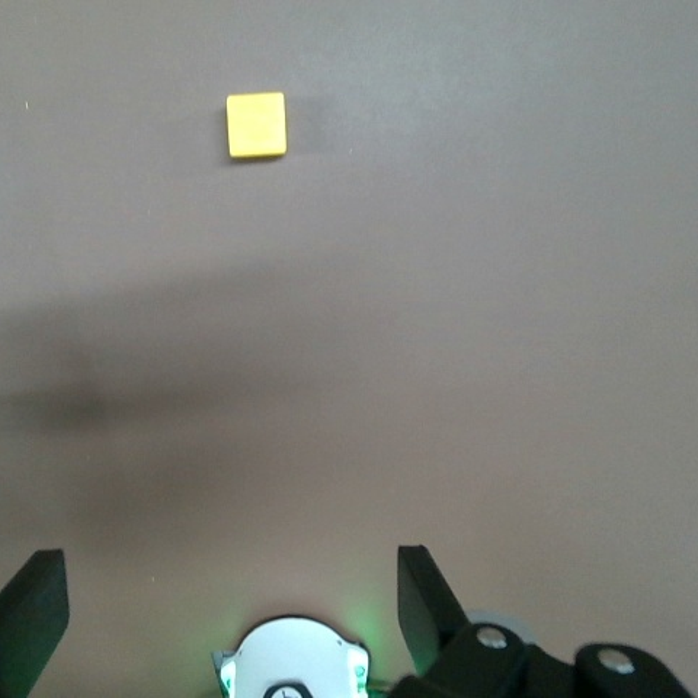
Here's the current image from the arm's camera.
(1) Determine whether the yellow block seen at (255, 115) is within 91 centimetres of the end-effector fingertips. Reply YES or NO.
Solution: YES
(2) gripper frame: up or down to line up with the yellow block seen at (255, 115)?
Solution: up
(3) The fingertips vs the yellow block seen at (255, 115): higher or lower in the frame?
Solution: lower
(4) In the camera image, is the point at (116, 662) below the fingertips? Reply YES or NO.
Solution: YES
